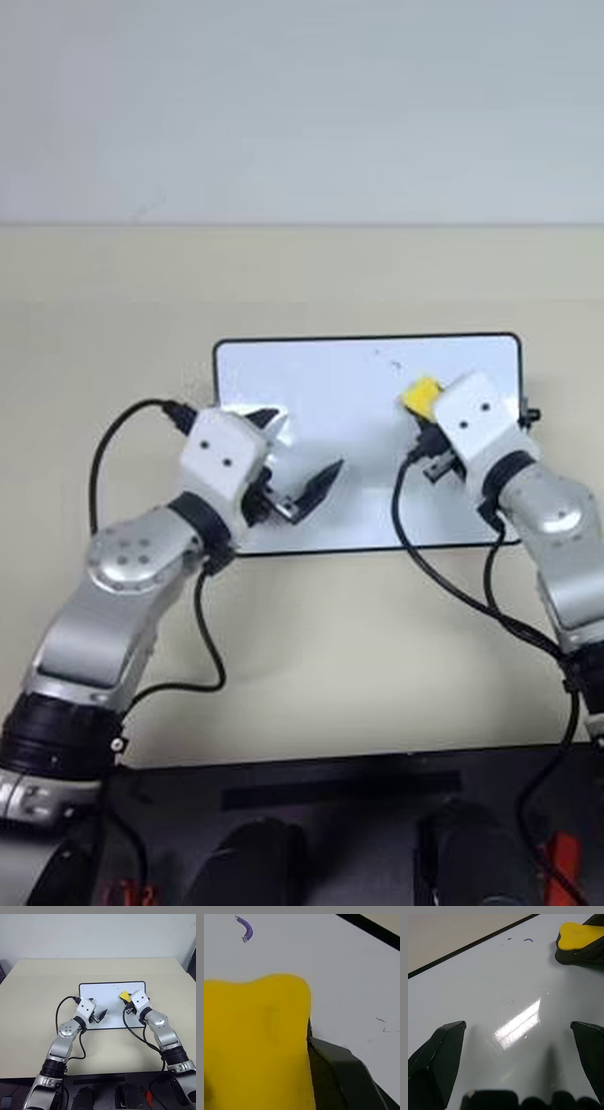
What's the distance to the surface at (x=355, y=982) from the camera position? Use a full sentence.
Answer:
The z-distance from the camera to the surface at (x=355, y=982) is 128mm.
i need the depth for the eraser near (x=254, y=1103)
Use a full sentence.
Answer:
Looking through the camera, the eraser near (x=254, y=1103) is about 88mm away.
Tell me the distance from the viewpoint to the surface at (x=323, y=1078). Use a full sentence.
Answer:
In this image, the depth of the surface at (x=323, y=1078) is roughly 87mm.
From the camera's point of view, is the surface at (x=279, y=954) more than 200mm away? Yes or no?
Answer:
No.
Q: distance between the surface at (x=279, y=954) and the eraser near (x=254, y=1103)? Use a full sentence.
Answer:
As the crow flies, the surface at (x=279, y=954) to the eraser near (x=254, y=1103) is 55mm.
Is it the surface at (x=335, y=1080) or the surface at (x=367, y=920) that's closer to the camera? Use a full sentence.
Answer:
Comparing the surface at (x=335, y=1080) and the surface at (x=367, y=920), the smaller distance from the camera belongs to the surface at (x=335, y=1080).
